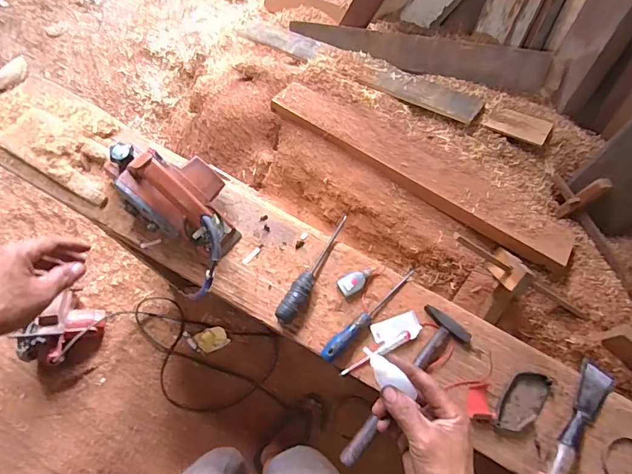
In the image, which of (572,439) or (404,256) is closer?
(572,439)

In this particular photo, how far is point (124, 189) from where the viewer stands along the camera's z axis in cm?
71.0

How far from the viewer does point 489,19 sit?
43.38 inches

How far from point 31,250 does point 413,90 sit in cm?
93.5

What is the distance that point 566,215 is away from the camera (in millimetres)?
952

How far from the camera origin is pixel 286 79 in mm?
1146

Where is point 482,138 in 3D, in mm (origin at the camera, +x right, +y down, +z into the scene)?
(419, -249, 1041)

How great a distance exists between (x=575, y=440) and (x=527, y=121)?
0.75 m

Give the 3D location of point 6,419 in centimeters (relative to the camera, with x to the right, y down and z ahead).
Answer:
(-94.1, 55.6, 129.5)

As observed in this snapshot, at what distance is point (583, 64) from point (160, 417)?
1.51 meters

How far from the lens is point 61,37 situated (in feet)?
5.80

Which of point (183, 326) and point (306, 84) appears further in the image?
point (183, 326)

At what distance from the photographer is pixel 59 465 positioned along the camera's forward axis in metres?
1.25

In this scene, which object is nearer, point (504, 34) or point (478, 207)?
point (478, 207)

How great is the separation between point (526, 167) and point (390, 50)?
0.50m

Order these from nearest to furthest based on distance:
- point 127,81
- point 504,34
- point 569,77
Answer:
point 569,77 → point 504,34 → point 127,81

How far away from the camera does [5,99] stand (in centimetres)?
88.8

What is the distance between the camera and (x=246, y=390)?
4.408ft

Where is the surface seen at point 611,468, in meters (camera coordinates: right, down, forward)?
(0.462, 0.362, 0.640)

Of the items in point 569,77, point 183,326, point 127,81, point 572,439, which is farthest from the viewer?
point 127,81

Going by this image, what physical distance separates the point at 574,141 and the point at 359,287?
70.9cm

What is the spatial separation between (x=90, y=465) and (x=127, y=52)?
1502 mm

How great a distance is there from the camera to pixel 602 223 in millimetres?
957
